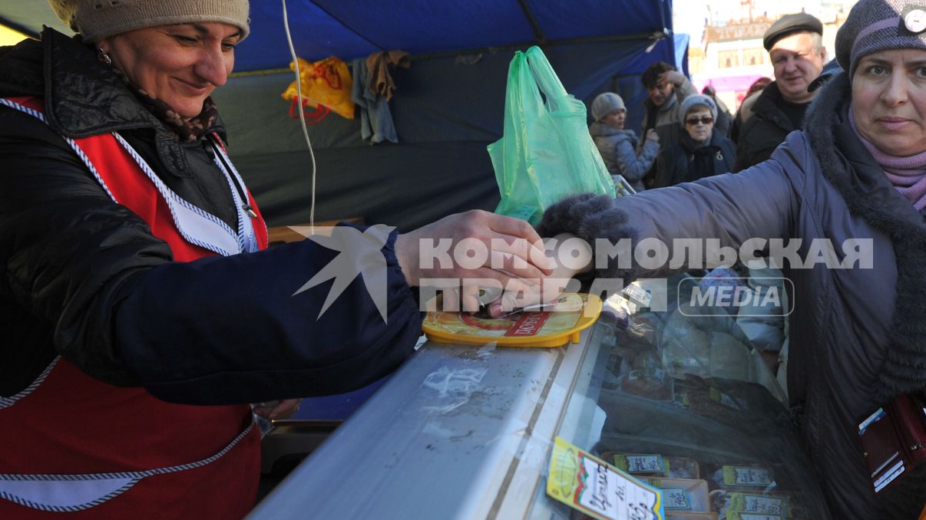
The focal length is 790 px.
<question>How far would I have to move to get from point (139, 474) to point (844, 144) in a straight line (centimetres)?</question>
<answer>102cm</answer>
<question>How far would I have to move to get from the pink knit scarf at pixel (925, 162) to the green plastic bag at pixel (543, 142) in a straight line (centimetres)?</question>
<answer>74cm</answer>
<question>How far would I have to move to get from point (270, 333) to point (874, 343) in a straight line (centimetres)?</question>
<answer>80cm</answer>
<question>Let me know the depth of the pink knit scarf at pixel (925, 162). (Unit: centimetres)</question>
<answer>111cm</answer>
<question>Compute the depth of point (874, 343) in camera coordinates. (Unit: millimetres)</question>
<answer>1092mm</answer>
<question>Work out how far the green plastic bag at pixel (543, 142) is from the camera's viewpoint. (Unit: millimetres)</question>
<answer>1584mm</answer>
